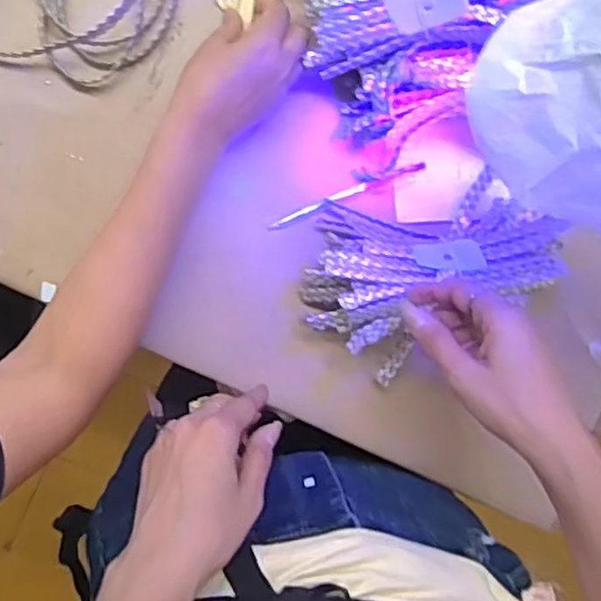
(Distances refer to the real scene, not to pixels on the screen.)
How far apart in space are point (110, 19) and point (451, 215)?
31.8 centimetres

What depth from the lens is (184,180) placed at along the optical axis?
1.485 feet

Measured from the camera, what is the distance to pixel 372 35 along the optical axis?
45.5cm

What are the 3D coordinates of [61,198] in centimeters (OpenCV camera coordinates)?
(-19.8, -8.4, 50.5)

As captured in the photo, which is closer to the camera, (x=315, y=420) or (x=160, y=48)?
(x=160, y=48)

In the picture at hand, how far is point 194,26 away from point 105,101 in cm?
9.7

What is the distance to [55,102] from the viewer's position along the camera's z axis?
487 millimetres

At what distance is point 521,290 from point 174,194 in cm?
27.9

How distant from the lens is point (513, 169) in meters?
0.305

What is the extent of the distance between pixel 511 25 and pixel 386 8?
0.540ft

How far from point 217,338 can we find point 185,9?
28.0 centimetres

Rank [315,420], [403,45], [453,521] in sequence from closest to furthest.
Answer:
[403,45], [453,521], [315,420]

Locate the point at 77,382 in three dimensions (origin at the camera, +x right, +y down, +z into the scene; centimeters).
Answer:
(-15.2, 5.4, 43.4)

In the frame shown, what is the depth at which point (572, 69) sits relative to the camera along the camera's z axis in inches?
10.69

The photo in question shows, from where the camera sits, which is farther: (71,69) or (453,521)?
(453,521)

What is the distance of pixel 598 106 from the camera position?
0.866ft

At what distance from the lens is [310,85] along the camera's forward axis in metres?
0.520

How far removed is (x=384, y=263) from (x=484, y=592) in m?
0.217

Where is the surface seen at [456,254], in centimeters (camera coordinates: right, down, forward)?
(11.6, -4.0, 52.5)

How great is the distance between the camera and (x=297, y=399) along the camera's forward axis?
578mm

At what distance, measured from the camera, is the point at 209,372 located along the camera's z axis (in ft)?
1.831

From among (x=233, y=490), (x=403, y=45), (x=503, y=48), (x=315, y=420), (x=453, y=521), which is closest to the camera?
(x=503, y=48)

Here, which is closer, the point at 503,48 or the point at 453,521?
the point at 503,48
